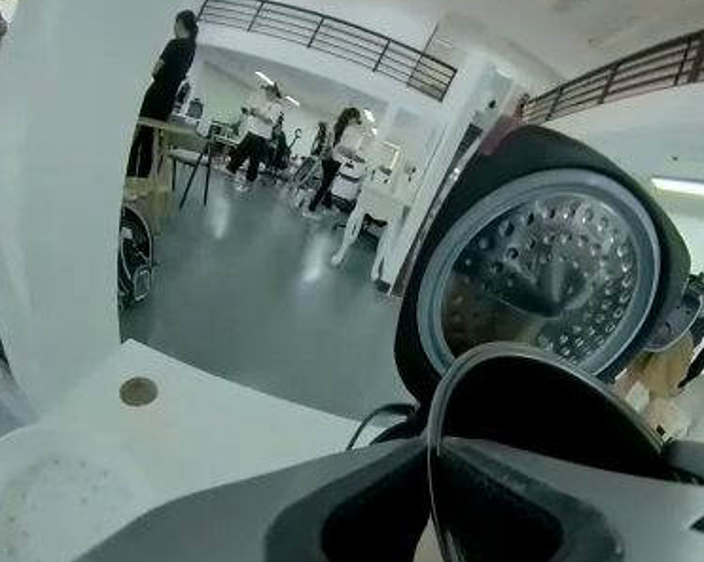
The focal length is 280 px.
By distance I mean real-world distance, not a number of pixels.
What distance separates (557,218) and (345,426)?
43.9 centimetres

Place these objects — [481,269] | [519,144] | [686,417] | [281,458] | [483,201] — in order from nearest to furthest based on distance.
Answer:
[519,144], [483,201], [481,269], [281,458], [686,417]

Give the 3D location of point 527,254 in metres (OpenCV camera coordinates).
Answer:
(0.134, -0.023, 0.193)

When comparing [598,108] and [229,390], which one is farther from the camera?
[598,108]

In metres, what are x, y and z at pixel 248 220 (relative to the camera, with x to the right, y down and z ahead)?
(-1.090, -0.632, 3.039)

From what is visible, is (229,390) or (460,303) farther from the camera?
(229,390)

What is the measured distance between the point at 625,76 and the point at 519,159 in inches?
164.14

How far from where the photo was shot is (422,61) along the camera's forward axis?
469.9 cm

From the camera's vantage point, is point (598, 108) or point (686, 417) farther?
point (598, 108)

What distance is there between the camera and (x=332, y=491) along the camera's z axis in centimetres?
6.5

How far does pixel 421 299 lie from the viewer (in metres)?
0.21

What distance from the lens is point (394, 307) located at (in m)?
2.37

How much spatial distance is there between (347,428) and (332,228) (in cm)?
343.4

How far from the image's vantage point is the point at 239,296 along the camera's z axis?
1866mm

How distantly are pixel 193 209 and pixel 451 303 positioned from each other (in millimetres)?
3163

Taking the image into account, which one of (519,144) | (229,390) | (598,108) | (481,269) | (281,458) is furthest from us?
(598,108)

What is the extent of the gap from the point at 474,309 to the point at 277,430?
36.0 centimetres

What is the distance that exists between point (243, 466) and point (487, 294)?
382 millimetres

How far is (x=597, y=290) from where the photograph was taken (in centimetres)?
19.2

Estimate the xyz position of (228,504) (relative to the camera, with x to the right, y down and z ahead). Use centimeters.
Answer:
(-3.4, 5.3, 5.9)

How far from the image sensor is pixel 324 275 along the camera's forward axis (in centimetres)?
251.7

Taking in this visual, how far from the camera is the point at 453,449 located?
0.09 meters

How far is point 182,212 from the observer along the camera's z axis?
2644 mm
